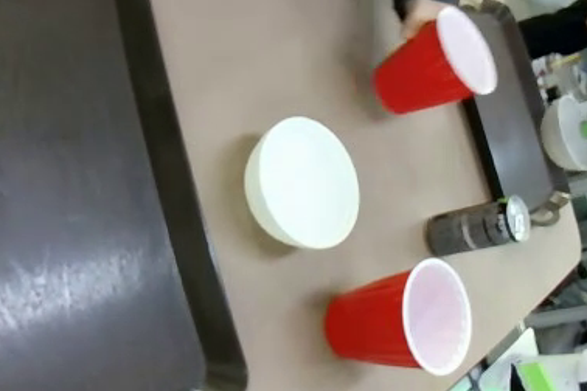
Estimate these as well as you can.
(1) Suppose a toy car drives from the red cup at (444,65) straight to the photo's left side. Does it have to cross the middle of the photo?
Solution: Yes.
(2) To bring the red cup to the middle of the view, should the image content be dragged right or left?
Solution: Left.
